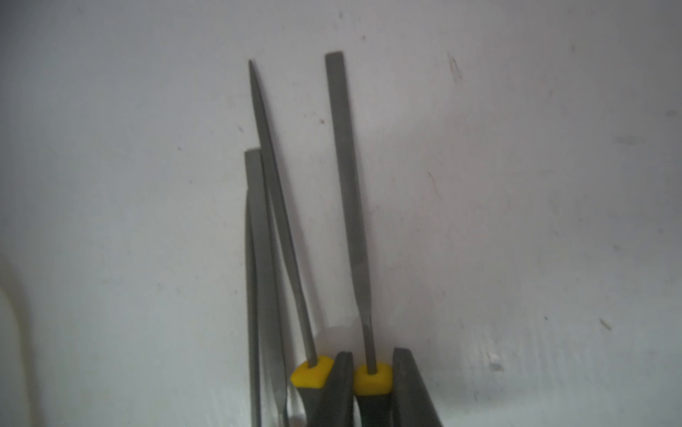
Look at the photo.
Tell me the distance from the viewpoint to the surface at (471, 92). I need it in inches.
Answer: Around 3.6 in.
Please tell me the depth of the surface at (339, 160) as seen from the camera. I need it in inches.
Answer: Around 3.7 in.
9 in — is the surface at (320, 46) closer than that to the camera? Return a boolean.
Answer: True
depth of the surface at (601, 332)
I need it in inches.
Answer: Around 3.5 in.
What's the camera depth reading for the surface at (218, 383) in inches?
Answer: Around 4.1 in.
